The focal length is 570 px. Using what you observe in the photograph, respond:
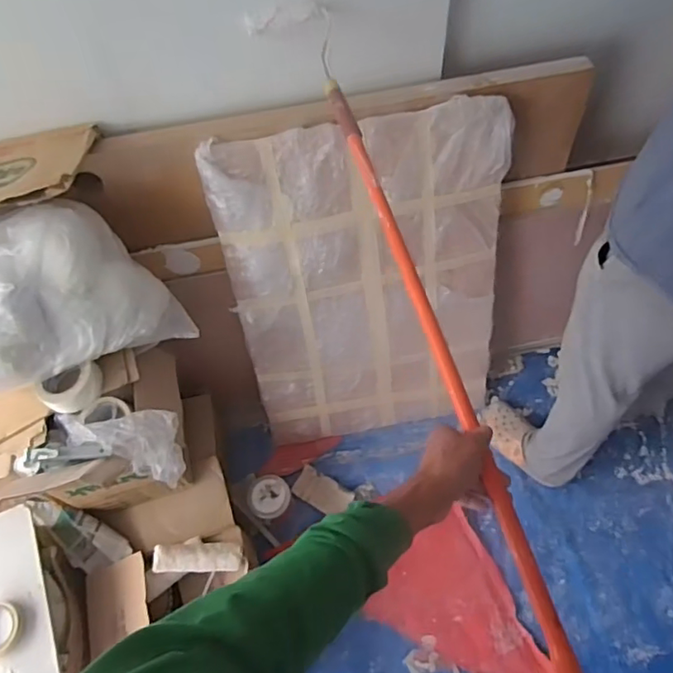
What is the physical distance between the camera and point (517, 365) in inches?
66.24

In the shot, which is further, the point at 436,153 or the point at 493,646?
the point at 493,646

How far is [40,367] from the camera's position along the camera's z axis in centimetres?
101.4

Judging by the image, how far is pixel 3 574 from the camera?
3.733 ft

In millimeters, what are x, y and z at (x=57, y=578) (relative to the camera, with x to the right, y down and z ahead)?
(-591, 512, 1204)

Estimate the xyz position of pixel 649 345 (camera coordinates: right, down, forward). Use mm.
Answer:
(562, 16, 1022)

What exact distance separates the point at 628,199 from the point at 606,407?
0.46 metres

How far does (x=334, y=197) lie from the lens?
114.1 cm

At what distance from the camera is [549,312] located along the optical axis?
1.58 m

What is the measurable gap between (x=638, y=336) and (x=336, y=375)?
709mm

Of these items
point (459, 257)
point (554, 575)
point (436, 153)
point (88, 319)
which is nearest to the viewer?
point (88, 319)

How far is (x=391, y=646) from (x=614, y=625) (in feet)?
1.76

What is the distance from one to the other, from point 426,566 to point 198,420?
0.68 meters

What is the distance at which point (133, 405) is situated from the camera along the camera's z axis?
3.654ft

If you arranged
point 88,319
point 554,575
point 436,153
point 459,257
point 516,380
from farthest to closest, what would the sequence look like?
point 516,380 → point 554,575 → point 459,257 → point 436,153 → point 88,319

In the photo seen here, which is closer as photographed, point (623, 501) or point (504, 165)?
point (504, 165)

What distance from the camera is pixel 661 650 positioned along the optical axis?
4.370ft

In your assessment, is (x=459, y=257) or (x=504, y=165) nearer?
(x=504, y=165)

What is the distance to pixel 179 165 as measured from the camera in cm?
115.8

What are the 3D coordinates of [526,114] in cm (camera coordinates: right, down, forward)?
(39.0, -45.6, 116.7)

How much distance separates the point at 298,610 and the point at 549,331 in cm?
136.7

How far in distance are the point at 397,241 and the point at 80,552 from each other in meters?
1.05

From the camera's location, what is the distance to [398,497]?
53.0 cm
